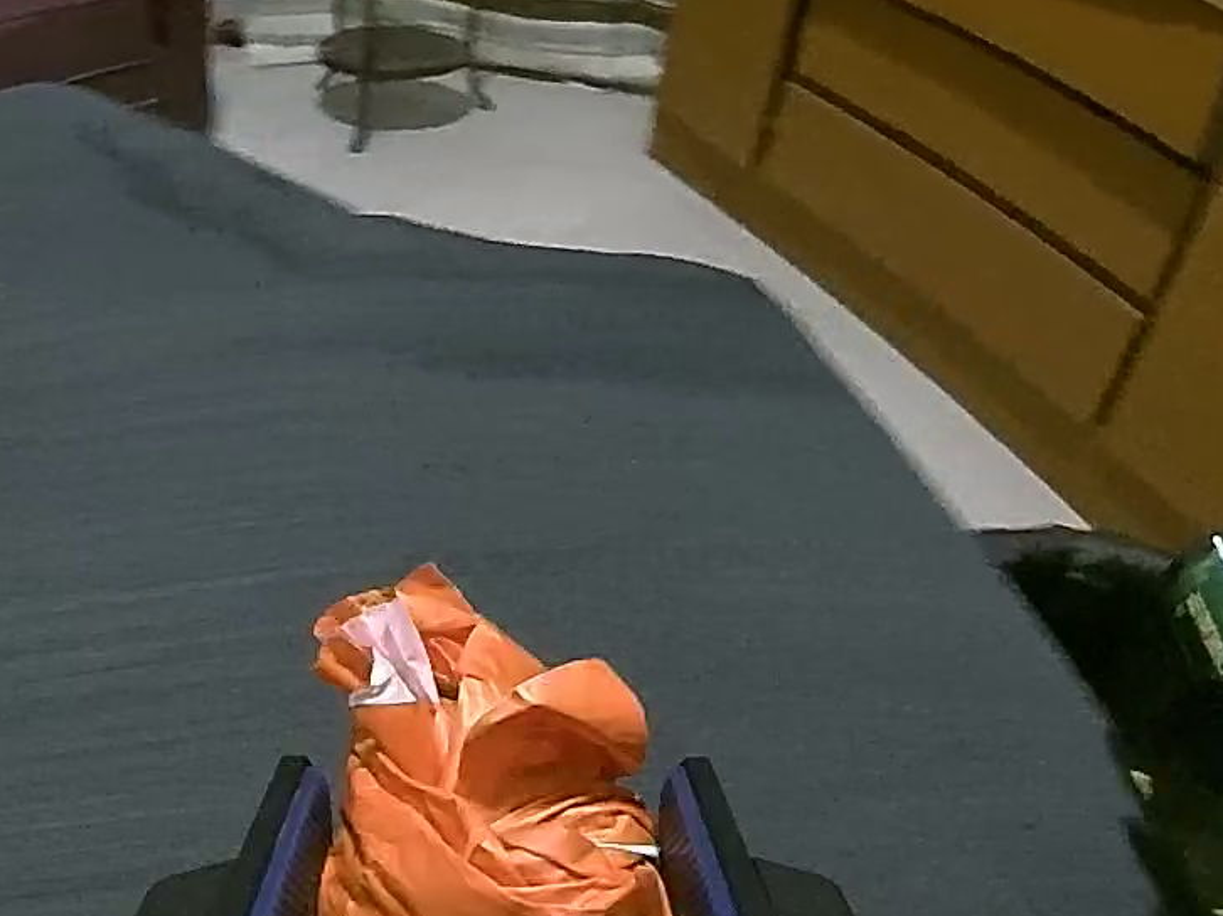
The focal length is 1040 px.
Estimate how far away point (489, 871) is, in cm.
9.8
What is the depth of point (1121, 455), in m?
1.099
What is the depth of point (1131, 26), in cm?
86.2
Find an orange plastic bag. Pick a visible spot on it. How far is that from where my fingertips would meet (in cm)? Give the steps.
Where the fingertips would meet: at (502, 809), depth: about 13.1 cm
Orange plastic bag: at (492, 901), depth: about 9.5 cm
Ahead = object depth - fingertip depth = 9.5 - 13.1 = -3.6 cm
Right of the fingertips: about -0.1 cm
Down from the fingertips: about 0.0 cm
Total distance = sqrt(ahead^2 + right^2 + down^2) = sqrt((-3.6)^2 + (-0.1)^2 + 0.0^2) = 3.6 cm
